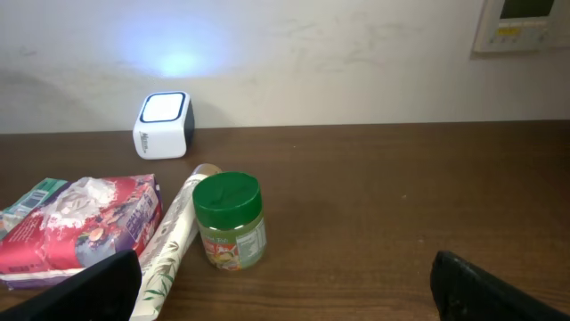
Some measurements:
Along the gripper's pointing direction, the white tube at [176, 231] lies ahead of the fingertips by 16.7 centimeters.
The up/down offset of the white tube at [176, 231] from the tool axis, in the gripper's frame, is 12.0 centimeters down.
